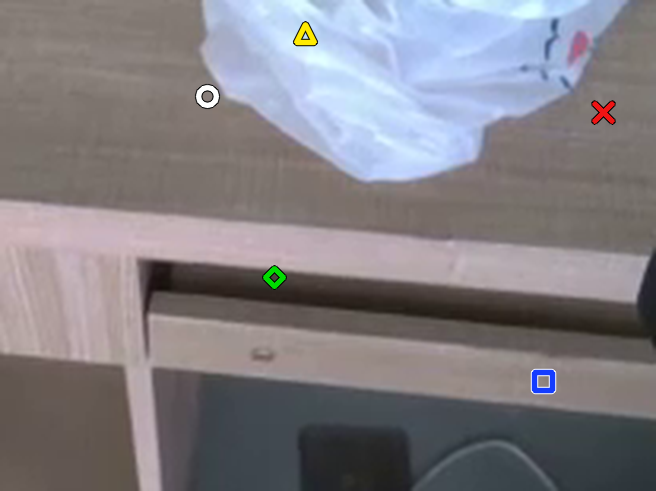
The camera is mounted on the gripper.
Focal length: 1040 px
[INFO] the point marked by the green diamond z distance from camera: 18.2 inches.
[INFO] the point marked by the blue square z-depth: 19.3 inches.
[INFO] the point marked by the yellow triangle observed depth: 13.8 inches.
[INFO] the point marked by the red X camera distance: 16.8 inches.
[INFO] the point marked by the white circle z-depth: 16.0 inches.
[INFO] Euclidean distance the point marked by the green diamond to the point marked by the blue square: 5.2 inches.
